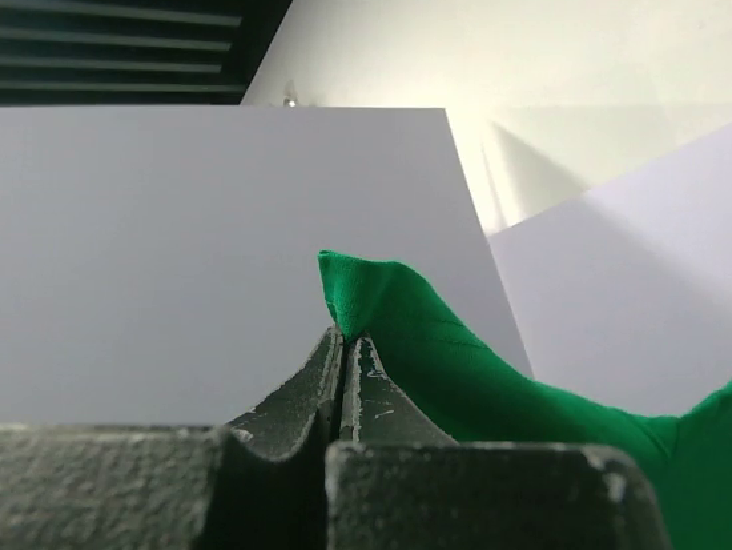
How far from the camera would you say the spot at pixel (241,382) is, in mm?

851

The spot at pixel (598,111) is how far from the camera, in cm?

99.4

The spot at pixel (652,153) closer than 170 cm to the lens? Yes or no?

yes

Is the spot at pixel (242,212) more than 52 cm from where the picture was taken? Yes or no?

yes

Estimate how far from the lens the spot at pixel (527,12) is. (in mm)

1111

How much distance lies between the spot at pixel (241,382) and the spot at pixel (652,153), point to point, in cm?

81.4

